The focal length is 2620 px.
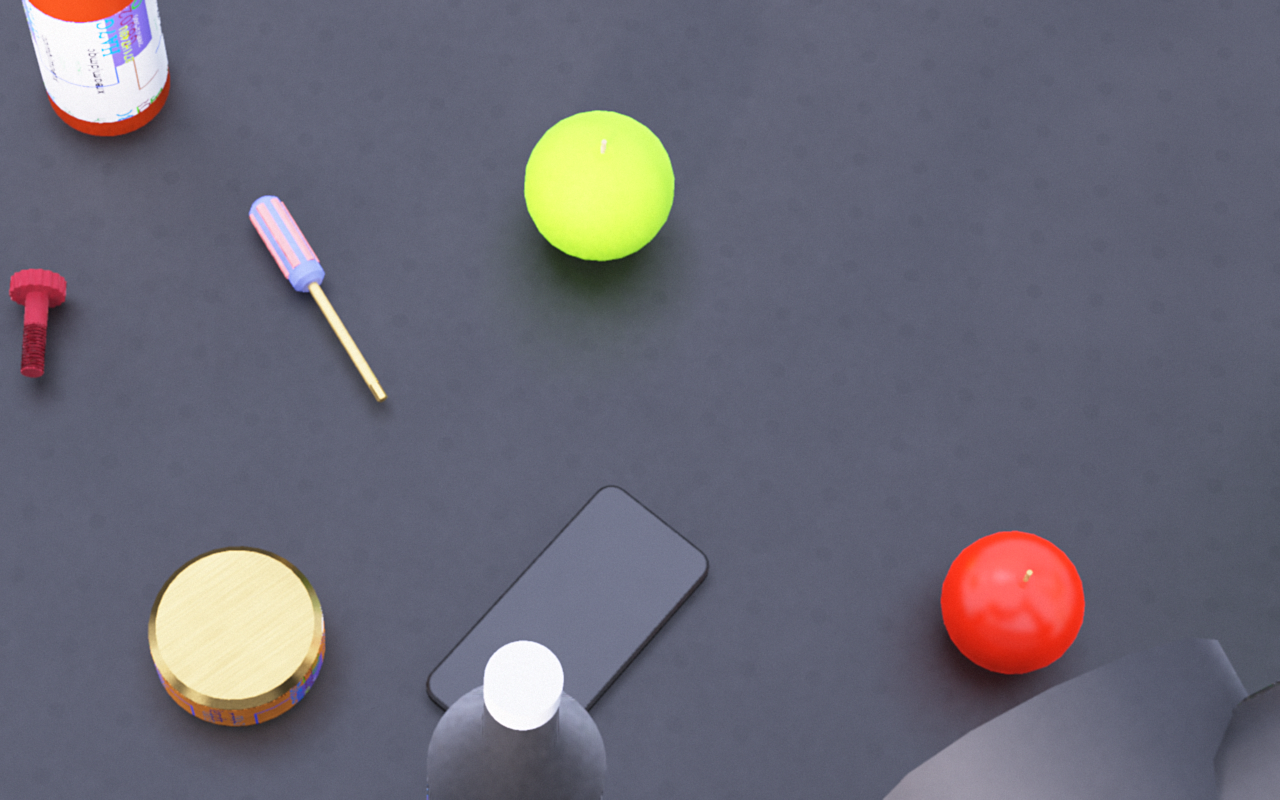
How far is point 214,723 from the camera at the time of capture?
1.295m

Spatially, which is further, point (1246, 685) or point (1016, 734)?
point (1246, 685)

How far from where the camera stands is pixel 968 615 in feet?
4.245

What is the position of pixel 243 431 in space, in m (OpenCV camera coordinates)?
(-0.206, 0.016, 1.365)

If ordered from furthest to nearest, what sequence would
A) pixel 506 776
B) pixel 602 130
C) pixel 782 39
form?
1. pixel 782 39
2. pixel 602 130
3. pixel 506 776

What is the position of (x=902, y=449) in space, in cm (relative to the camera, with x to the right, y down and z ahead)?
(13.9, 2.6, 138.6)

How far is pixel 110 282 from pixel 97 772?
0.269 meters

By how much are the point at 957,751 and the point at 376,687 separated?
2.237ft

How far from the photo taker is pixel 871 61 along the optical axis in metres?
1.484

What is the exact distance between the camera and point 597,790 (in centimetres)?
110.2

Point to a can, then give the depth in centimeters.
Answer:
(237, 636), 128.2 centimeters

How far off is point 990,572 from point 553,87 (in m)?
0.381

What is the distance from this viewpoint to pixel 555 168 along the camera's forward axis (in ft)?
4.481

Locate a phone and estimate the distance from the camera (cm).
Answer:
(584, 600), 133.0 cm

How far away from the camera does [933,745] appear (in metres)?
1.319

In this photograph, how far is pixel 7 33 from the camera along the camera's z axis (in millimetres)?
1454

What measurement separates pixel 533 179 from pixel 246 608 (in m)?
0.273

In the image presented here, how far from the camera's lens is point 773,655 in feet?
4.374

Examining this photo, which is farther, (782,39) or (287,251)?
(782,39)
